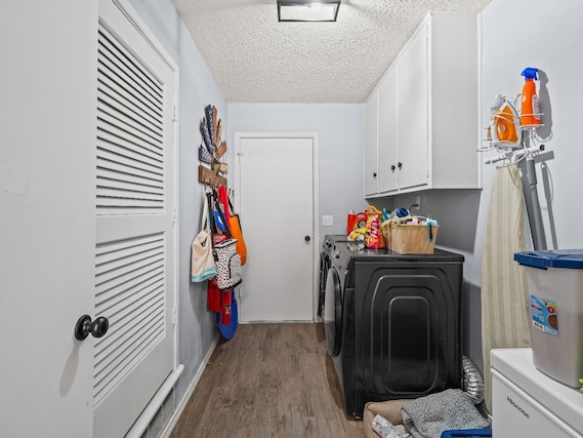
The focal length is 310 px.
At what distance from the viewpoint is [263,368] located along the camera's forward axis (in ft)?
7.71

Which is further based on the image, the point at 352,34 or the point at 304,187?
the point at 304,187

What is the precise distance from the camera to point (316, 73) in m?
2.59

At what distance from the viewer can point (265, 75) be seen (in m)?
2.64

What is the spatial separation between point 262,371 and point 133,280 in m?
1.40

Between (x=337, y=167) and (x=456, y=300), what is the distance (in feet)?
6.44

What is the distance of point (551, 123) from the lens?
1235 mm

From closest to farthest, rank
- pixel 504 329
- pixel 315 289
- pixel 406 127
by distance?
pixel 504 329 < pixel 406 127 < pixel 315 289

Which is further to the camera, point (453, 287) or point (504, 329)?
point (453, 287)

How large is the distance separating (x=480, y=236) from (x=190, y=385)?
2.05m

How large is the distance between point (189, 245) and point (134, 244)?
724 mm

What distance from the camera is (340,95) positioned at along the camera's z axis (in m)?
3.07

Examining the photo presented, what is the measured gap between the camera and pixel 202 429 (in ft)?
5.67

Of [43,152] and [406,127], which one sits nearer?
[43,152]

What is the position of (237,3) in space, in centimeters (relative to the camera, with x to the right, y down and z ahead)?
(-30, -120, 173)

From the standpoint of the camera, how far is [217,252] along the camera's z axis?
2.25m

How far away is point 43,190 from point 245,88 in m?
2.57

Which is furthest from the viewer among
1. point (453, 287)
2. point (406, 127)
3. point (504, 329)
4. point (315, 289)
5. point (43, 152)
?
point (315, 289)

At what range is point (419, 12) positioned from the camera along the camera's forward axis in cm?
173

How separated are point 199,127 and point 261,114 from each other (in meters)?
1.19

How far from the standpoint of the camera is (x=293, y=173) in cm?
333

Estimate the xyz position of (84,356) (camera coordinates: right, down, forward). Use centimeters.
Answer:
(-51, 34, 78)

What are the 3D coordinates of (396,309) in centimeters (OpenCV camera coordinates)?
(60, 51, 171)
